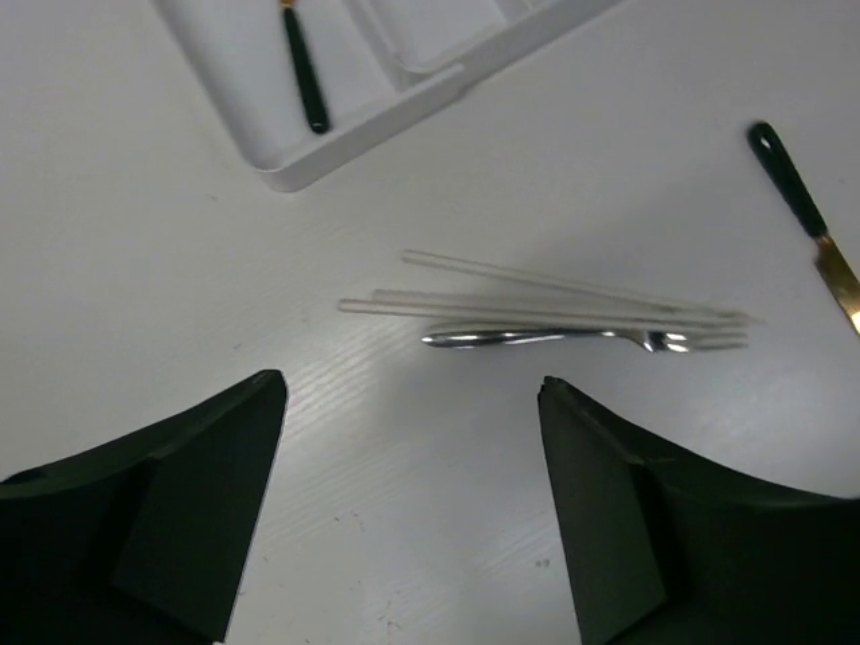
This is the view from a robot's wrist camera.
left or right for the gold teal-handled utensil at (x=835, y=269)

Right.

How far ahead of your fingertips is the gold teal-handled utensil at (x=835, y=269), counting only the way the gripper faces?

Approximately 158 mm.

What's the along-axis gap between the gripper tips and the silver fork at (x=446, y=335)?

Approximately 124 mm.

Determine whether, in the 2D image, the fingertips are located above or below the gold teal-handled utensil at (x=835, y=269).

Below.

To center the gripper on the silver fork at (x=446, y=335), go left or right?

Right.

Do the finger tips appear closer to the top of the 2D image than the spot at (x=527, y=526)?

Yes.

